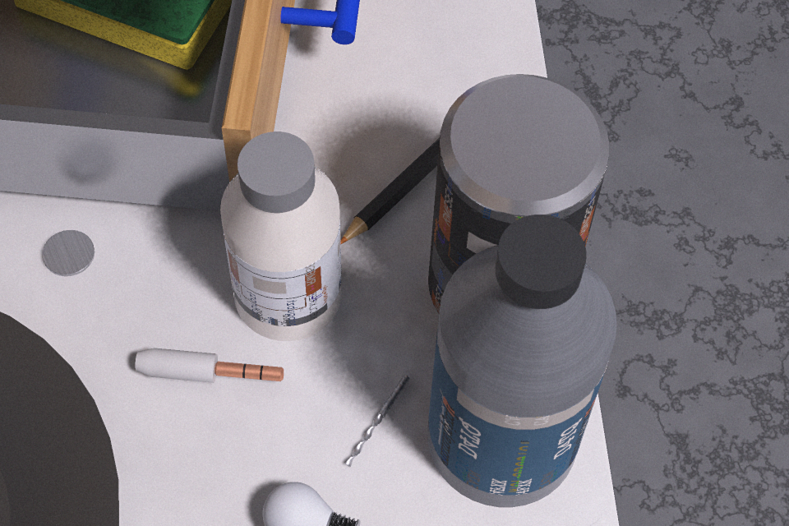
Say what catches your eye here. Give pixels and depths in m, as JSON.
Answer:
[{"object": "can", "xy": [512, 166], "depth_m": 0.565}]

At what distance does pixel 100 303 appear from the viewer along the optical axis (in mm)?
670

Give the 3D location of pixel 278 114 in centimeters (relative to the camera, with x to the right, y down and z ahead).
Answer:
(-5.7, -7.2, 72.2)

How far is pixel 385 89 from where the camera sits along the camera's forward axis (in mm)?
731

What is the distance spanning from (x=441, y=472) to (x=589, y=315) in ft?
0.445

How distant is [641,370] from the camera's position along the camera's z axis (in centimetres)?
140.1

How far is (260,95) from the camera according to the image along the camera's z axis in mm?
647

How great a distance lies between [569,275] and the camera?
0.497m

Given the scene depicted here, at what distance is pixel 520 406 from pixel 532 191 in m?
0.083

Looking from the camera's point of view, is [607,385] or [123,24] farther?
[607,385]

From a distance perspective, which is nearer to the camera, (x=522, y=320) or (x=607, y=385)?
(x=522, y=320)

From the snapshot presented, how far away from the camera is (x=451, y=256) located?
0.612 metres

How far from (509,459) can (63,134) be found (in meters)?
0.239

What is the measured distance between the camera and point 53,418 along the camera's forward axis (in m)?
0.628

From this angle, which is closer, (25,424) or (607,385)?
(25,424)

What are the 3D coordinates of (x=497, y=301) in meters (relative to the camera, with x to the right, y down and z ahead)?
(0.036, 0.013, 0.516)

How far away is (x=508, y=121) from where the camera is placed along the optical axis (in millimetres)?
575

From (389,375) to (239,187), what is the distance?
118mm
